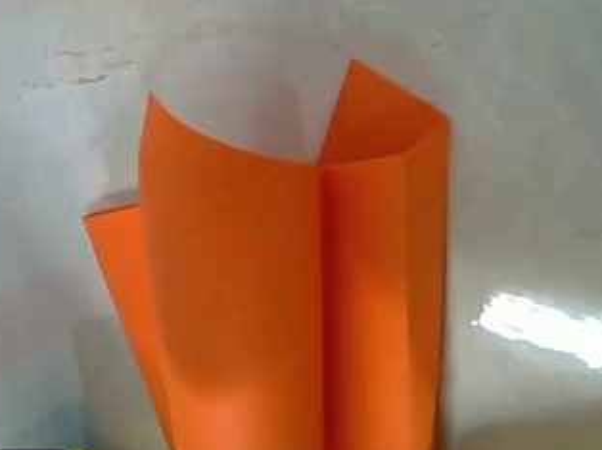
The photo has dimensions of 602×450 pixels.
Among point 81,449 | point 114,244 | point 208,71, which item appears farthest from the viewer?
point 81,449

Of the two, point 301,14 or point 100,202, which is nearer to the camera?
point 301,14

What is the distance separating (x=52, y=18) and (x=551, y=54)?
82mm

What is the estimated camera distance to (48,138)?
0.134m

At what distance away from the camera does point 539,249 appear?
3.05 inches

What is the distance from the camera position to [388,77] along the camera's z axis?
0.267 feet

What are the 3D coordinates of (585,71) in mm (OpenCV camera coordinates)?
(24, -13, 68)

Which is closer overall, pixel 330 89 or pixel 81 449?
pixel 330 89

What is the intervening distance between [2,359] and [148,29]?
12.2 centimetres

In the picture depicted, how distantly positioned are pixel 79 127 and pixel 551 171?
0.080 m

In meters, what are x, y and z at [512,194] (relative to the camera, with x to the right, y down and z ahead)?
(0.020, -0.003, 0.077)

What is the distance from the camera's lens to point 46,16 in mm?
120

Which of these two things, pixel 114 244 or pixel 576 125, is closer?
pixel 576 125

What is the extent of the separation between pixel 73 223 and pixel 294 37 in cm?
6.9

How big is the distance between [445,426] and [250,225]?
3.6cm

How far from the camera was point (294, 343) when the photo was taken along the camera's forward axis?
8.5 centimetres

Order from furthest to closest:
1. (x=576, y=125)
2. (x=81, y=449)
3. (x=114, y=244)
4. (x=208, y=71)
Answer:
(x=81, y=449)
(x=114, y=244)
(x=208, y=71)
(x=576, y=125)

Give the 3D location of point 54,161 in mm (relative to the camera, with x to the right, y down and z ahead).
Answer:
(-46, -12, 135)

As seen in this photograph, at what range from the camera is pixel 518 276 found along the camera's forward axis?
80mm

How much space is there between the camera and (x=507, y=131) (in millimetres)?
75

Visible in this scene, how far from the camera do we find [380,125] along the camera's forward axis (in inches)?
3.29

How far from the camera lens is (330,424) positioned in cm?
9.4
